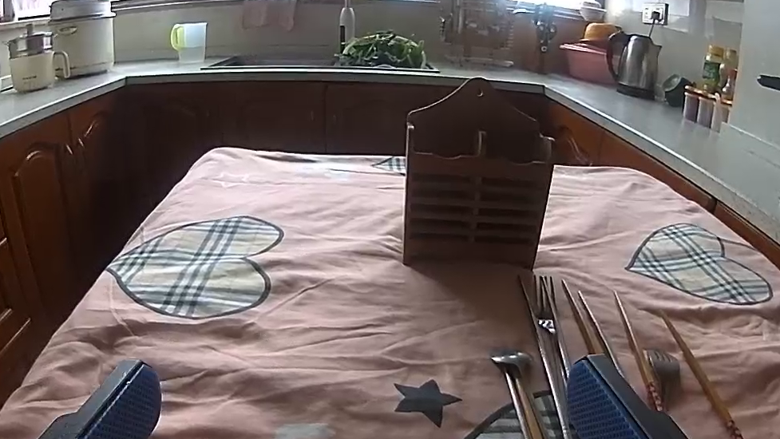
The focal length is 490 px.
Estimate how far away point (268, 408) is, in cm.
30.5
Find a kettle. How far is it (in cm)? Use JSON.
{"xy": [630, 53], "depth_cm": 147.2}
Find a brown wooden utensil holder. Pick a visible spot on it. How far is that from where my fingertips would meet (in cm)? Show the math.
Where the fingertips would meet: at (359, 346), depth ≈ 13.1 cm
Brown wooden utensil holder: at (479, 160), depth ≈ 45.5 cm
Forward = object depth − fingertip depth = 45.5 − 13.1 = 32.4 cm
Right of the fingertips ≈ 11.3 cm
Down from the fingertips ≈ -8.9 cm
Distance = √(forward² + right² + down²) = √(32.4² + 11.3² + (-8.9)²) = 35.4 cm
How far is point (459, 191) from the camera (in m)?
0.471
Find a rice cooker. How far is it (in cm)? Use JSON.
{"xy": [80, 20], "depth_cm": 145.8}
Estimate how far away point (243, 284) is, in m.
0.442
